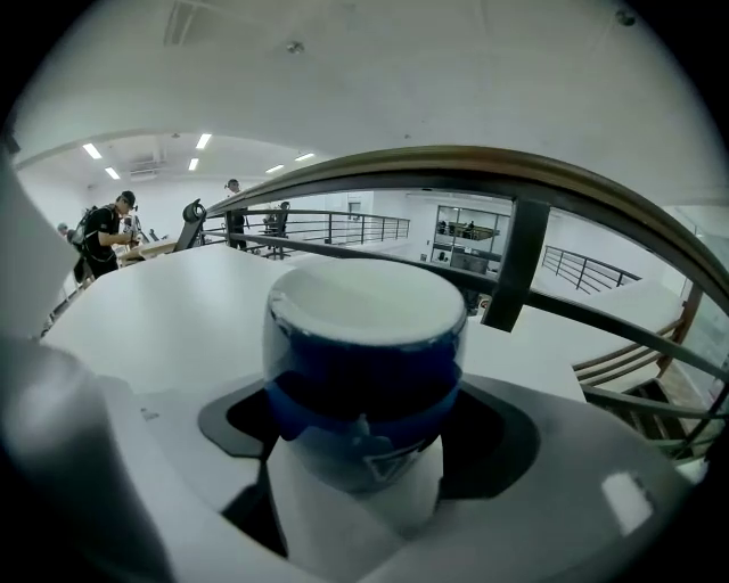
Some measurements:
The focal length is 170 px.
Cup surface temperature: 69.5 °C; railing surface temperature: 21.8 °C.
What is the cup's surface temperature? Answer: 69.5 °C
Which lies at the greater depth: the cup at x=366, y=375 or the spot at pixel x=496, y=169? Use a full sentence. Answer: Looking at the cup at x=366, y=375 and the spot at pixel x=496, y=169, the one further back is the spot at pixel x=496, y=169.
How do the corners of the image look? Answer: Dark, with fisheye vignetting
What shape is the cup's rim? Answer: Round
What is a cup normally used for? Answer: It is used for holding drinks.
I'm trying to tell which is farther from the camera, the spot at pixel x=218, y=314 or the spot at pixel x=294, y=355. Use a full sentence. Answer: As for the spot at pixel x=218, y=314 and the spot at pixel x=294, y=355, the farther away is the spot at pixel x=218, y=314.
